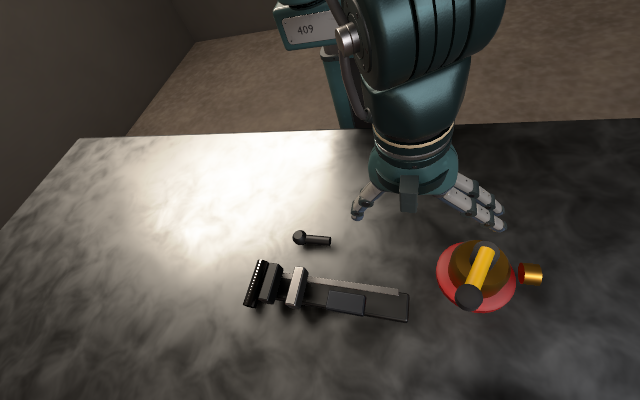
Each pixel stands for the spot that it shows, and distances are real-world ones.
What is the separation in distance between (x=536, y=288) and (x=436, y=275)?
12.6cm

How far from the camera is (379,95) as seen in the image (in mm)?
174

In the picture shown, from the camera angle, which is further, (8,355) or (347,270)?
(8,355)

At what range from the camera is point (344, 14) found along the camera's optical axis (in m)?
0.157

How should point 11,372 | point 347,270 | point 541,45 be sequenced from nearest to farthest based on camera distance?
point 347,270 → point 11,372 → point 541,45

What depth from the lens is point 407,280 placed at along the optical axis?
1.427ft

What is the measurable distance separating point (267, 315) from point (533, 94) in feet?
6.467

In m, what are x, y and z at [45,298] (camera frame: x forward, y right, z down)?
(0.599, -0.572, 0.205)

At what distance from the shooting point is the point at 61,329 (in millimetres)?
546

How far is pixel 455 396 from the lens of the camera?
348 mm

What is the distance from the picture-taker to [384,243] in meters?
0.476

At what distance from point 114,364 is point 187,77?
3.018 metres

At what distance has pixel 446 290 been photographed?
401 millimetres

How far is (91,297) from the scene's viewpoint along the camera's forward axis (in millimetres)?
570

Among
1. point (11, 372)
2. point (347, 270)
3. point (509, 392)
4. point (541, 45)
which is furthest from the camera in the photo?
point (541, 45)

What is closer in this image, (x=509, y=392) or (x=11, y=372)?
(x=509, y=392)

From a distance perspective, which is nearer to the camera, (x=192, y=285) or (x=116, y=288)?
(x=192, y=285)

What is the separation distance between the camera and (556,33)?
6.244 ft

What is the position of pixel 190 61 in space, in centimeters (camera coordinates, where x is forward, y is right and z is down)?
(308.2, -138.8, -148.5)

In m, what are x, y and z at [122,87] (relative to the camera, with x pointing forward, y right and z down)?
(2.541, -1.745, -0.994)

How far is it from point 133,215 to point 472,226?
709 mm

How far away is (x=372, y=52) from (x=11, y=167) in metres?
2.678

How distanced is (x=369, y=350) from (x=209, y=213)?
0.413 meters
